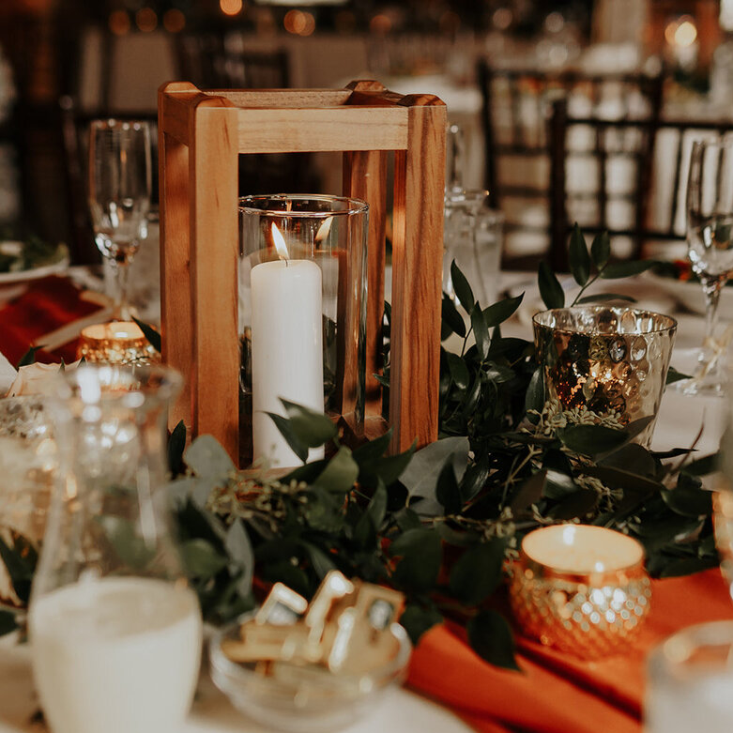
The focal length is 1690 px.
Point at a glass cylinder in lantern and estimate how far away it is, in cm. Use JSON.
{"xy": [301, 314], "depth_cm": 117.1}
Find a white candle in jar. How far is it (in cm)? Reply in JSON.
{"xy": [283, 350], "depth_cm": 117.1}
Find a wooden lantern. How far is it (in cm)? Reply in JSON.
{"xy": [214, 236], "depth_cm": 113.4}
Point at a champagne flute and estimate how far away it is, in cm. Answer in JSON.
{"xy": [717, 236], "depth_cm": 163.8}
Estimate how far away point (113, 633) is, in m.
0.920
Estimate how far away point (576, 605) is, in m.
1.009
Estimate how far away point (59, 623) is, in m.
0.924
